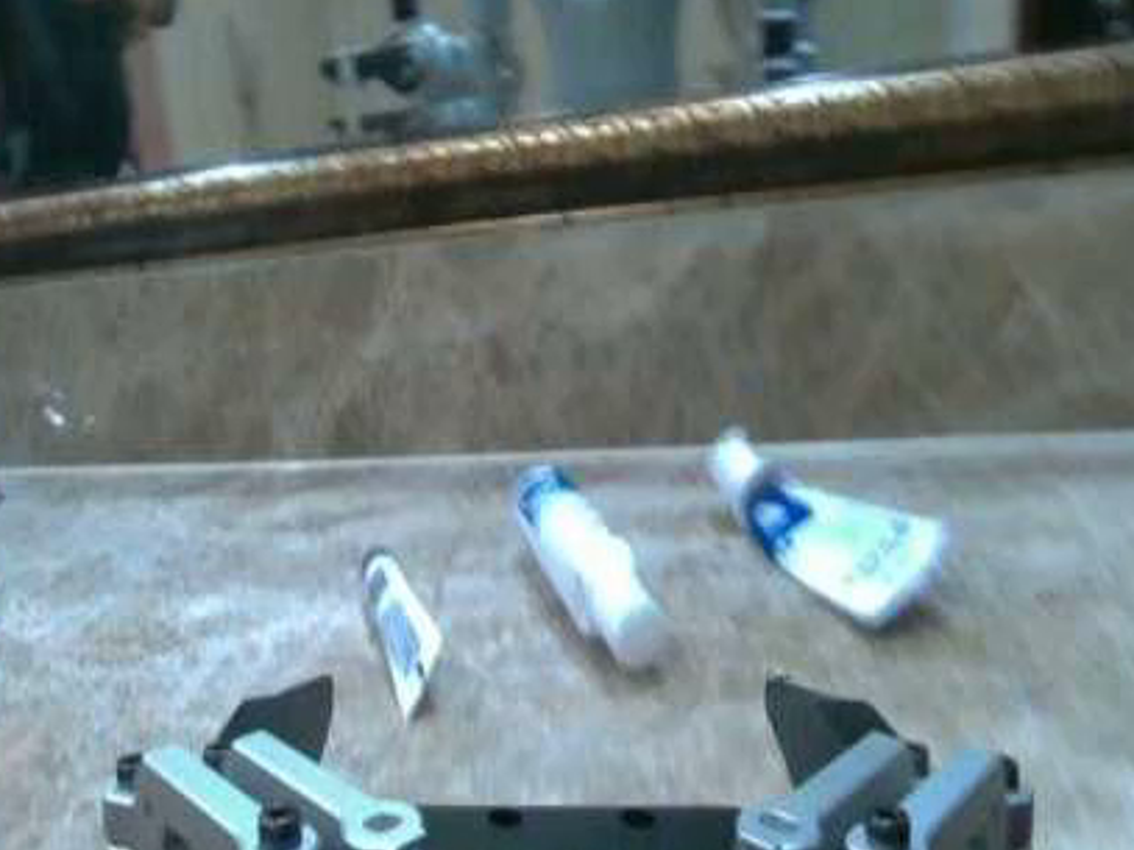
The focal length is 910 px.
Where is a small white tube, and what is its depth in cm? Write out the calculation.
Position in the image: (592, 567)
Edge pixels: (556, 587), (626, 546)
Size in pixels = sqrt((626 - 556)^2 + (587 - 546)^2) = 81 px
Actual size: about 4.0 cm
Distance = focal length * actual size / size in pixels = 910 * 4.0 / 81 = 44.9 cm
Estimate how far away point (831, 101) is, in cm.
54.7
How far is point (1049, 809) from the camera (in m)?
0.32
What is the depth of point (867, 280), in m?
0.58
